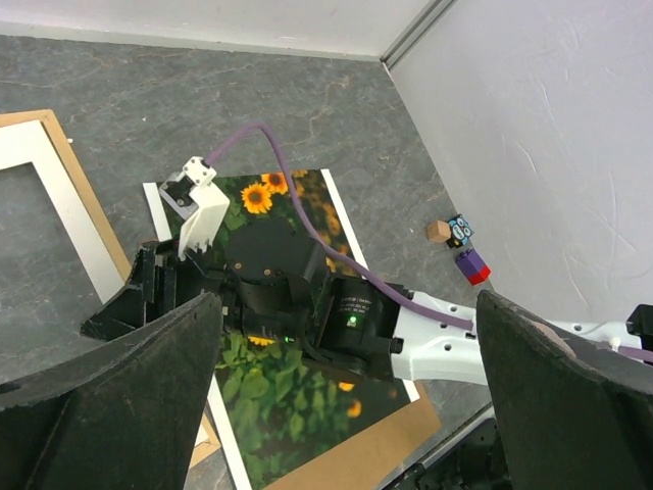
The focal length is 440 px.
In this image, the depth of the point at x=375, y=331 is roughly 35.1 cm.
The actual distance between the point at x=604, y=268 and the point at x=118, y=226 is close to 75.0 cm.
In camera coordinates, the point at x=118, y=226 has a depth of 53.8 cm.
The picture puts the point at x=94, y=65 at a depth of 59.9 cm.
